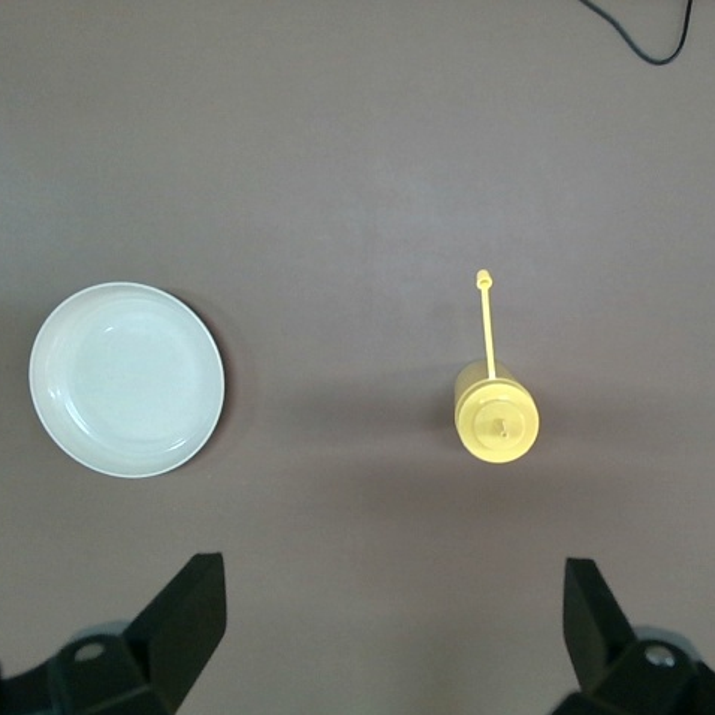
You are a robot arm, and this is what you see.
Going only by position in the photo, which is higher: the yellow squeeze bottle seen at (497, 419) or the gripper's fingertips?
The yellow squeeze bottle seen at (497, 419)
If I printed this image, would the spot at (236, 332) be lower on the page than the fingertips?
No
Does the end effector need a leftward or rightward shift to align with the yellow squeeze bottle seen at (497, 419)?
Right
